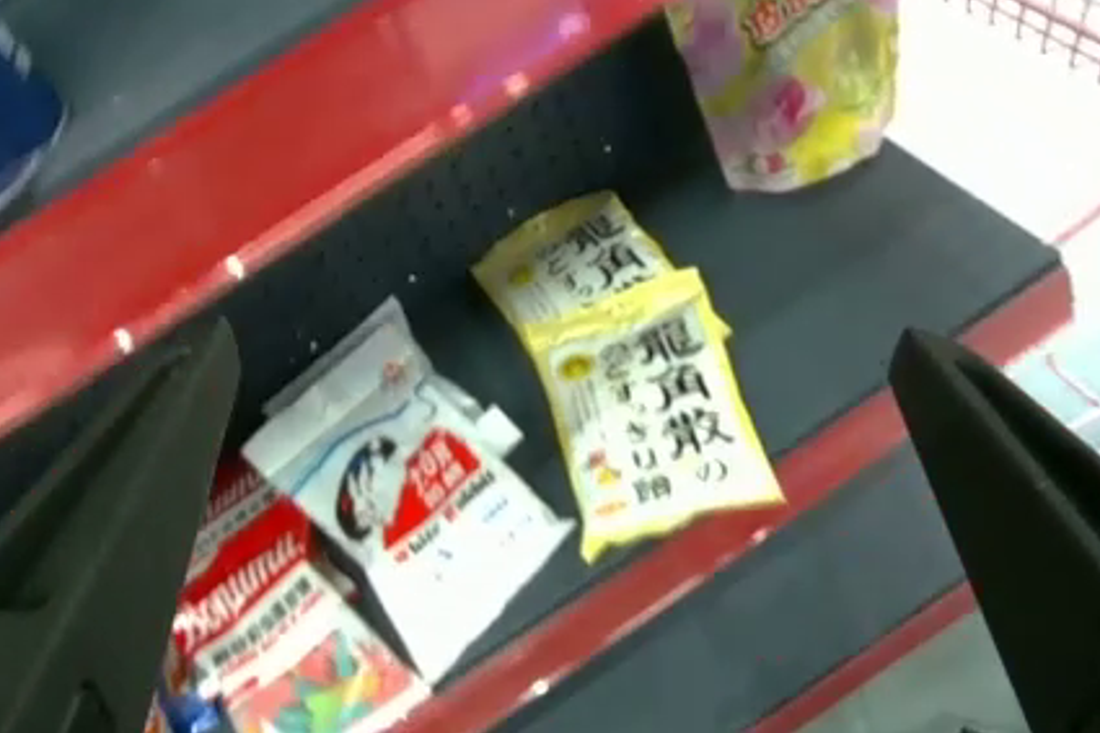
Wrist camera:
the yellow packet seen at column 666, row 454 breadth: 12.1 cm
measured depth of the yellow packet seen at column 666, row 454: 55.8 cm
